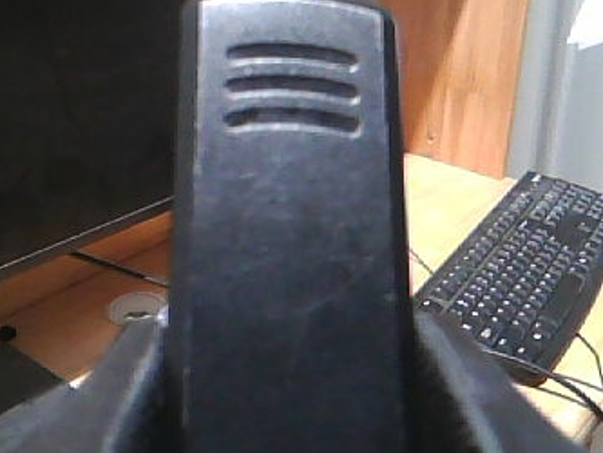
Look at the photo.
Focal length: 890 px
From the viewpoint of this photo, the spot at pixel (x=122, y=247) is 96.3 cm away.
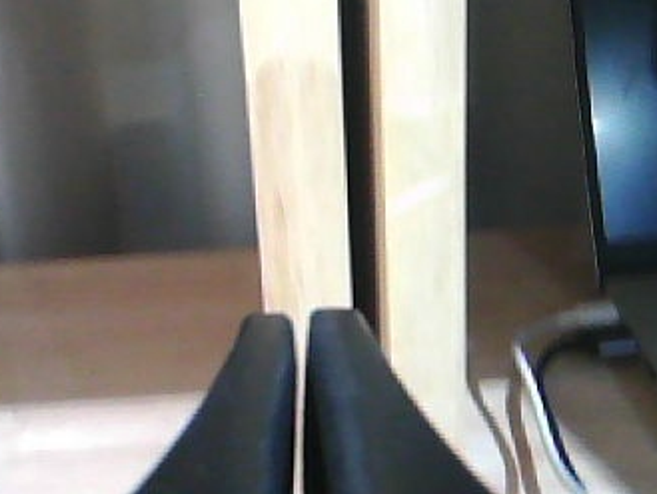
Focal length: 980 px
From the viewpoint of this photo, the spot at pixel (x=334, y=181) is 20.1 cm away.
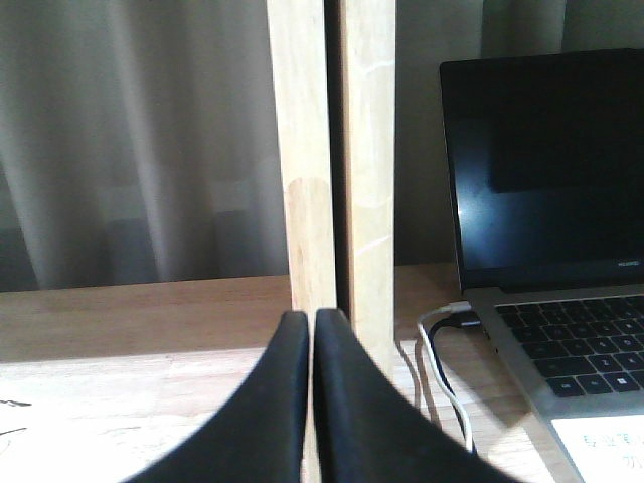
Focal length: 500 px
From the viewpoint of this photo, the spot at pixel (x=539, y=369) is 33.9 cm away.
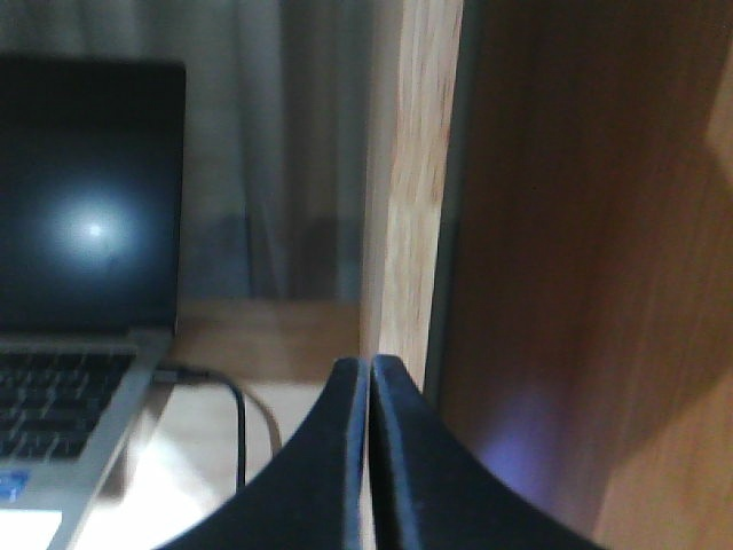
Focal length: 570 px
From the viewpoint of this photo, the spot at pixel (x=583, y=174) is 35.7 cm away.
